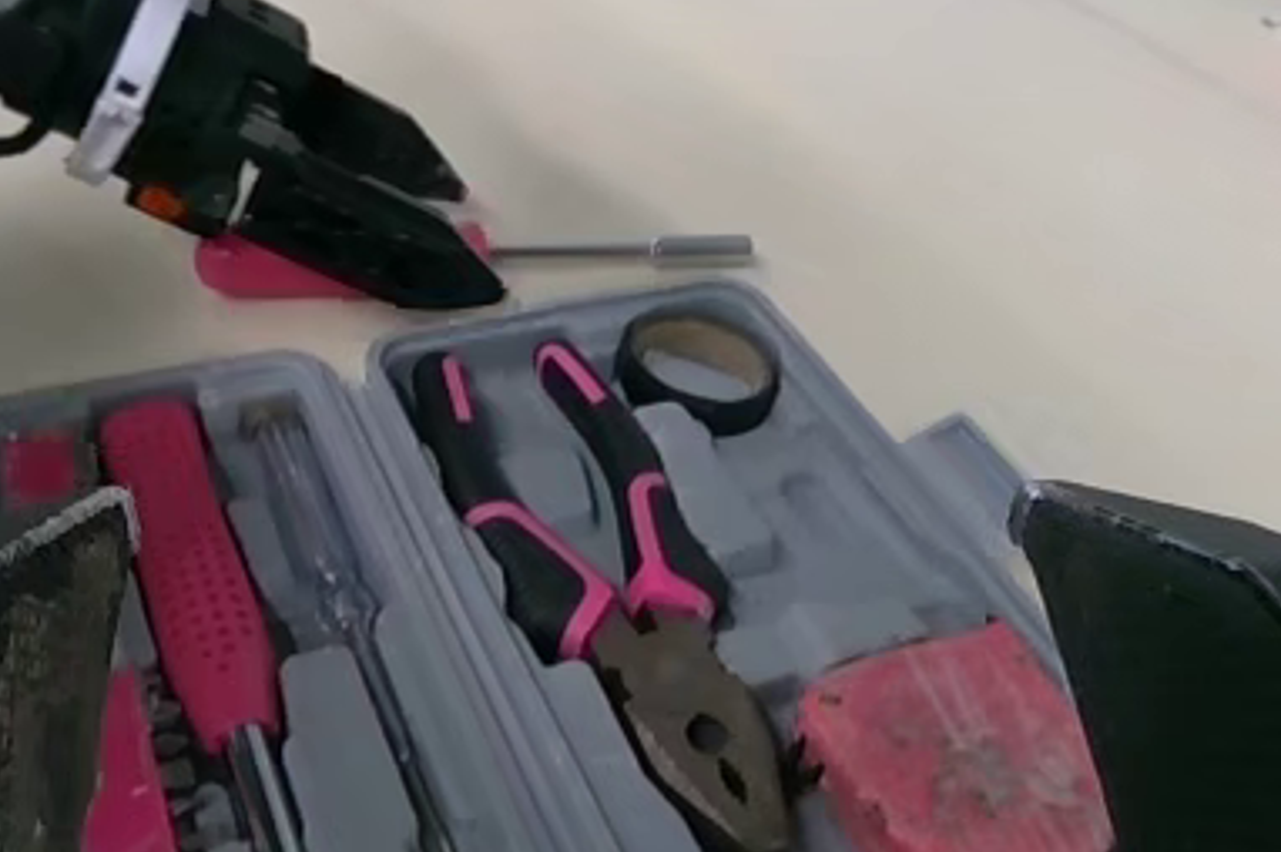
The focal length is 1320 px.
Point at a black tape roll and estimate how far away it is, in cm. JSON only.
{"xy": [685, 333], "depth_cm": 35.7}
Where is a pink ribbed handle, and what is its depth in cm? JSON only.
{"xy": [199, 598], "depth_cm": 27.6}
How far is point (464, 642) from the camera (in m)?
0.273
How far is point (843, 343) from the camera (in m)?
0.377
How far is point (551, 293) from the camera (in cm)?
38.5
